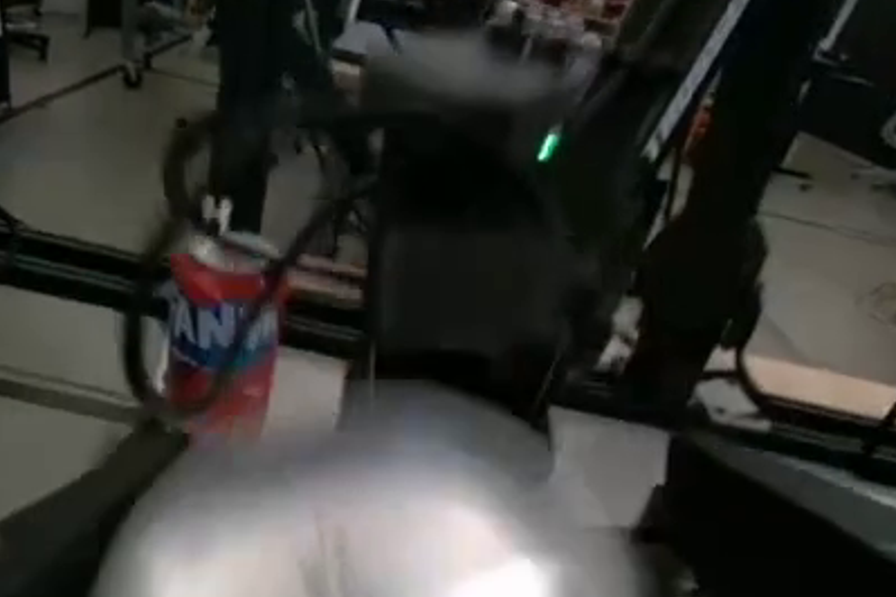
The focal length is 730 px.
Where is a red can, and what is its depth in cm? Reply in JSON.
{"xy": [216, 292], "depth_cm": 39.1}
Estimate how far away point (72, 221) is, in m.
2.426
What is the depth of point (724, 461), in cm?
9.3
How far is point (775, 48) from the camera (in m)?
0.403
